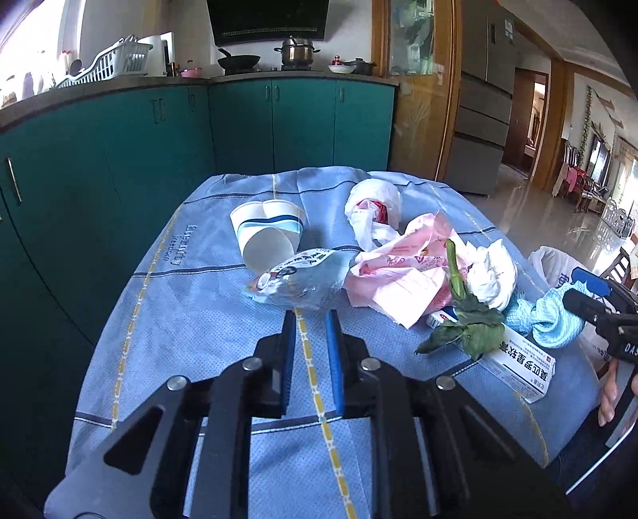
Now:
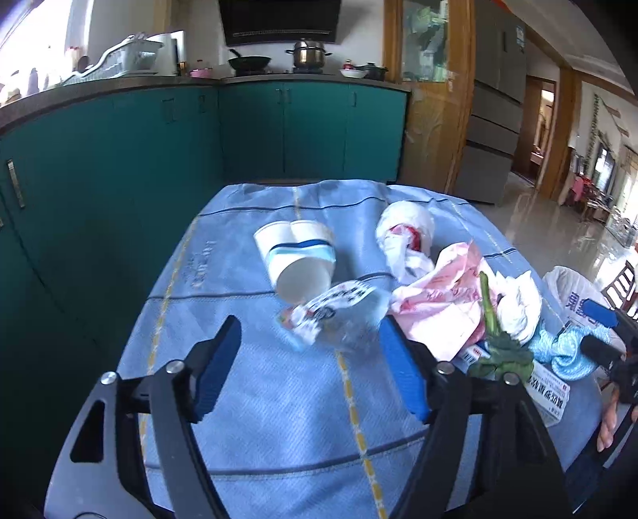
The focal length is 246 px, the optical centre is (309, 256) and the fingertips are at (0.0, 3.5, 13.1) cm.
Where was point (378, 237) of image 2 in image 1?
[346, 213]
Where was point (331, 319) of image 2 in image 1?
[293, 282]
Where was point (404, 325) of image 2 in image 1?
[367, 291]
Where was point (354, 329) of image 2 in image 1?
[316, 292]
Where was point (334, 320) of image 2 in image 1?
[297, 283]
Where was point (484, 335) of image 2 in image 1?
[451, 300]
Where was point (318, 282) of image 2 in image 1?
[282, 250]
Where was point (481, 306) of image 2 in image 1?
[446, 271]
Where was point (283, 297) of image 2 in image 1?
[252, 268]
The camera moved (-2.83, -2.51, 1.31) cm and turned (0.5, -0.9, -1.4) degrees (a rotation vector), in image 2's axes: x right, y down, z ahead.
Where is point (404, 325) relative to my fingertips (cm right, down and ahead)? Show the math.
Same point in image 1: (367, 291)
Lens distortion: too large to triangulate
Depth by eye ≈ 18.1 cm
Right of the camera ≈ 7.7 cm
Down from the camera ≈ 5.5 cm
From the fingertips = (right, down, depth) - fingertips = (7.7, 5.5, 18.1) - (0.0, 3.5, 13.1) = (7.7, 2.0, 5.0) cm
Would closing now pinch that exact spot? no
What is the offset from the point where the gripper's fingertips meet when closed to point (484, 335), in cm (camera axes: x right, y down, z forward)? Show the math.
Same point in image 1: (451, 300)
Lens distortion: too large to triangulate
Depth by eye ≈ 15.9 cm
Right of the camera ≈ 14.7 cm
Down from the camera ≈ 6.6 cm
From the fingertips = (right, down, depth) - fingertips = (14.7, 6.6, 15.9) - (0.0, 3.5, 13.1) = (14.7, 3.1, 2.8) cm
Would closing now pinch that exact spot? no
